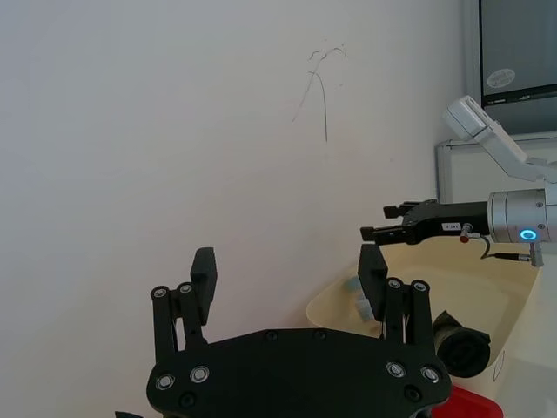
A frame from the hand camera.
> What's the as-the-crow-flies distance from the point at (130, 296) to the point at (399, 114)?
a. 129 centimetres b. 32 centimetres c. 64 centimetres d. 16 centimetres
c
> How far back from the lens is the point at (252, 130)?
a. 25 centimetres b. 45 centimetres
b
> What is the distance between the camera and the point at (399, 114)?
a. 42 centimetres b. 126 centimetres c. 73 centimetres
c
